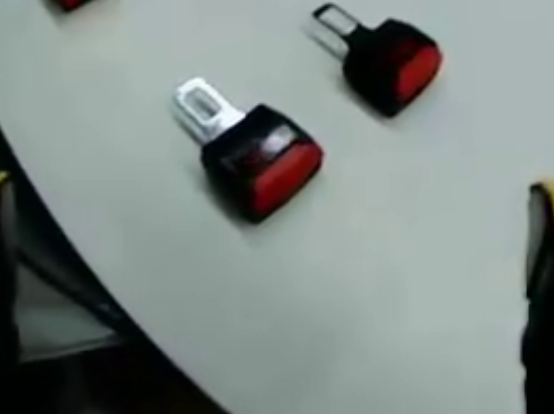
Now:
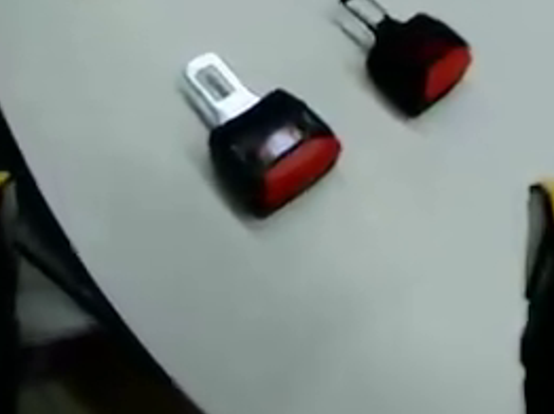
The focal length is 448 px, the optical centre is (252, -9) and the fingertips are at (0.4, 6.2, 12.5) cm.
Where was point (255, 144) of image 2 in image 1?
[243, 156]
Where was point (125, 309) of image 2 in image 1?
[140, 318]
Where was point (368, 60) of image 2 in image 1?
[344, 68]
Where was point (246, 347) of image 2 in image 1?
[251, 346]
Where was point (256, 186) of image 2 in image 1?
[247, 195]
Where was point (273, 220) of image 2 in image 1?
[266, 226]
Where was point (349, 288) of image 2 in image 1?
[343, 286]
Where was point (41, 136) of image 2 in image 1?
[49, 170]
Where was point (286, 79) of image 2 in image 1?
[268, 94]
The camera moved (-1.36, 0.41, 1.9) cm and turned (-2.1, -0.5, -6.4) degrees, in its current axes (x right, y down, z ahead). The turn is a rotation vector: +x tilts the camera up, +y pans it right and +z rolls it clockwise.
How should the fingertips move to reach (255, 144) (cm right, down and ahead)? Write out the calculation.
In image 1: (243, 156)
Lens distortion: too large to triangulate
Depth by eye ~ 19.2 cm
Right of the camera ~ 0.1 cm
Down from the camera ~ 6.8 cm
From the fingertips = (right, down, depth) - fingertips = (0.1, 6.8, 19.2) - (0.4, 6.2, 12.5) = (-0.3, 0.6, 6.7) cm
Between the fingers? no
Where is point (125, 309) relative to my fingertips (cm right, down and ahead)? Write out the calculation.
In image 1: (140, 318)
Lens distortion: too large to triangulate
Depth by eye ~ 15.2 cm
Right of the camera ~ -5.5 cm
Down from the camera ~ 13.7 cm
From the fingertips = (right, down, depth) - fingertips = (-5.5, 13.7, 15.2) - (0.4, 6.2, 12.5) = (-5.9, 7.5, 2.7) cm
Between the fingers? no
